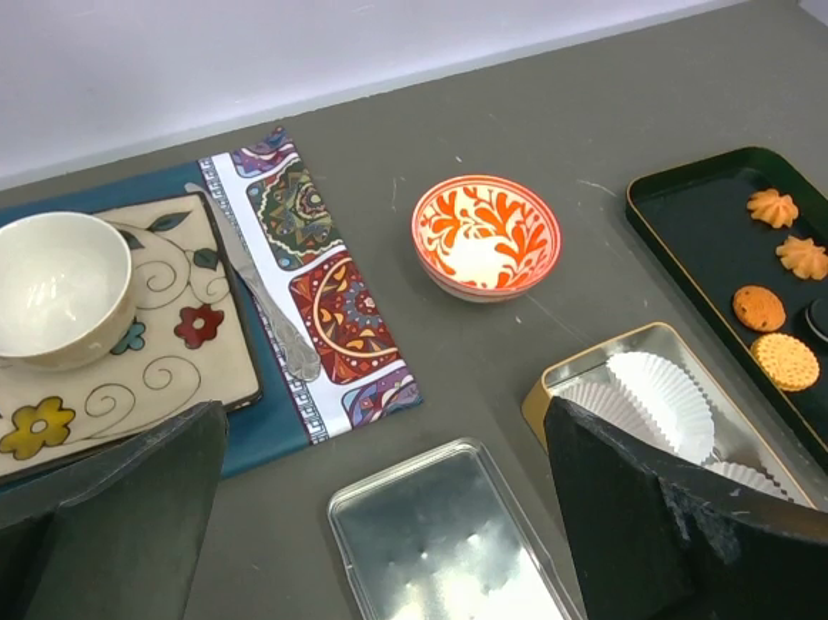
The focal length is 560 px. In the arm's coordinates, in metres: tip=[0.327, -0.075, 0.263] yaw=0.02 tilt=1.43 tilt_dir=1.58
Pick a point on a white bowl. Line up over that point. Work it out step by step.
White bowl: pixel (40, 292)
Spot straight below the gripper: (375, 574)
Gap right in the picture ≈ -0.249 m
Gap up in the picture ≈ 0.185 m
Picture right, in the arm's axes = (cos(yaw), sin(yaw)) = (cos(0.02), sin(0.02)) = (1.000, 0.020)
Picture up, in the arm's axes = (-sin(yaw), cos(yaw)) = (-0.020, 1.000)
Move = gap right × picture right + gap up × picture up = -0.249 × (1.000, 0.020) + 0.185 × (-0.020, 1.000) = (-0.253, 0.180) m
New position = tip + move = (0.327, -0.075) + (-0.253, 0.180) = (0.074, 0.105) m
Length of the move = √((-0.253)² + 0.180²) = 0.310 m
Lined up to begin with (within 0.02 m)? 0.310 ≥ 0.02, so no
